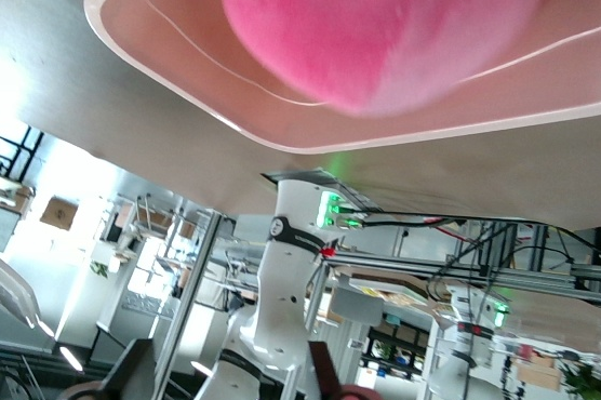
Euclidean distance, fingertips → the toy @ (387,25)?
24.1cm
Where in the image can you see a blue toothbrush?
I can't see the blue toothbrush here.
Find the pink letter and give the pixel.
I don't see a pink letter.
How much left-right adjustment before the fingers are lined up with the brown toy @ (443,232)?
The camera can't see the brown toy from here.
